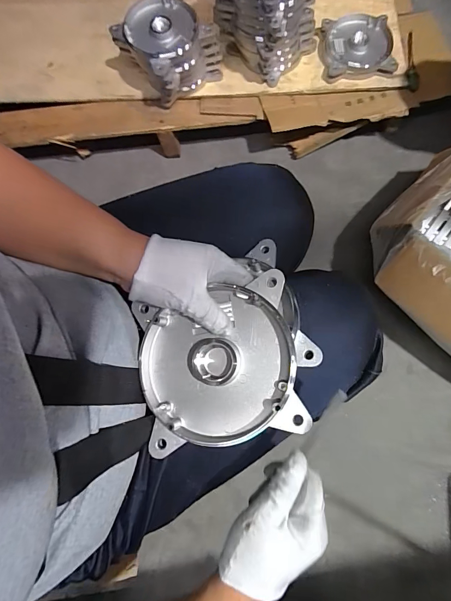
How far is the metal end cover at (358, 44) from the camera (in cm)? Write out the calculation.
Edge pixels: (318, 48), (392, 48)
Real size ≈ 15.5 cm
Apparent size = 392 - 318 = 74 px
Focal length ≈ 350 px
Distance = focal length * real size / apparent size = 350 * 15.5 / 74 = 73.3 cm
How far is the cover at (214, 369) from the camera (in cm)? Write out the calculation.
Edge pixels: (140, 381), (320, 348)
Real size ≈ 16.4 cm
Apparent size = sqrt((320 - 140)^2 + (381 - 348)^2) = 183 px
Distance = focal length * real size / apparent size = 350 * 16.4 / 183 = 31.4 cm
